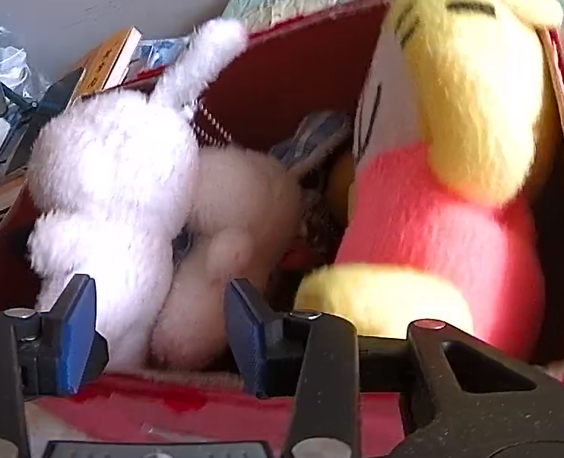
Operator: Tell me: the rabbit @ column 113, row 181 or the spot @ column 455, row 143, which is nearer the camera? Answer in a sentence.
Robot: When the rabbit @ column 113, row 181 and the spot @ column 455, row 143 are compared by distance to the camera, the closer is the spot @ column 455, row 143.
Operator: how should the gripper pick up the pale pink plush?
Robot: Close gently around its soft body and lift slowly, since it's wedged in beside other toys.
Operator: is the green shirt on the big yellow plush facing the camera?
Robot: The shirt on the yellow plush isn't green, it's a pinkish red.
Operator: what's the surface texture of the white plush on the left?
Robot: It's fluffy, with a fuzzy pile all over.
